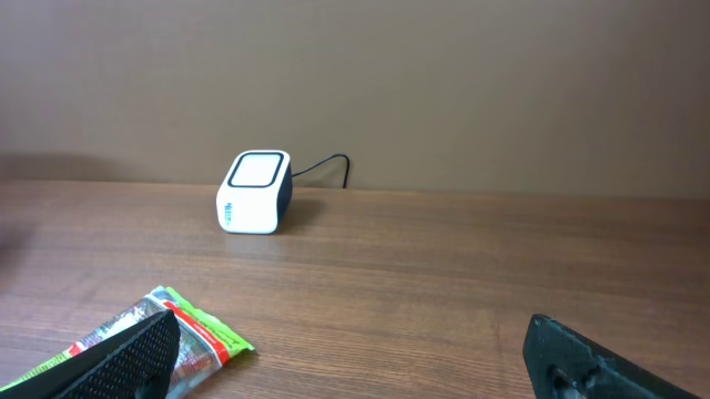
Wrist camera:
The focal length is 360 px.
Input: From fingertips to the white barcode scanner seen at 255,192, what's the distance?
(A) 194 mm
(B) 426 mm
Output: B
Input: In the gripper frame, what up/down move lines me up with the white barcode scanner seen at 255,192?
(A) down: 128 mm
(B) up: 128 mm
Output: A
